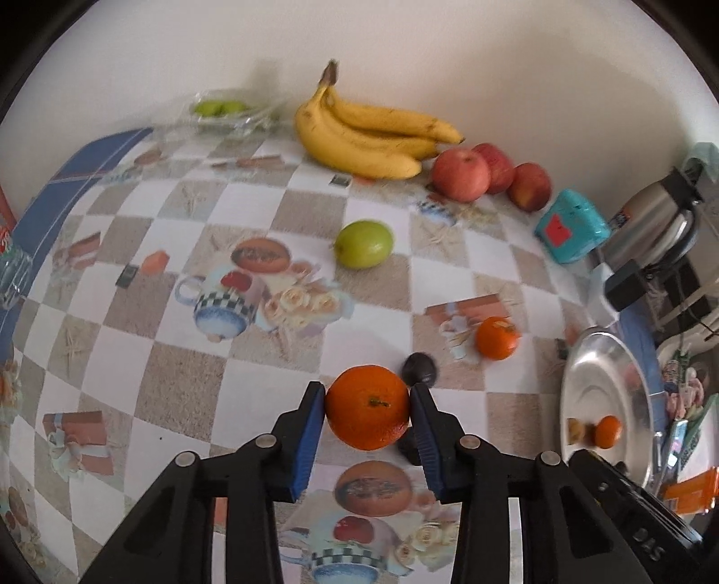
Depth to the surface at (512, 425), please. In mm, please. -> Depth: 194mm.
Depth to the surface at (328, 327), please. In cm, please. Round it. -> It's roughly 20cm from the lens.
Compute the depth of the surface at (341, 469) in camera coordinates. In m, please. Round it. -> Maybe 0.16m.
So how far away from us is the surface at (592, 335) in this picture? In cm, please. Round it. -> Depth: 22cm.
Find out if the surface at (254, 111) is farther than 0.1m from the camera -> Yes
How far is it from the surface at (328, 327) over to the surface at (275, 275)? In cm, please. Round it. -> I get 6cm.
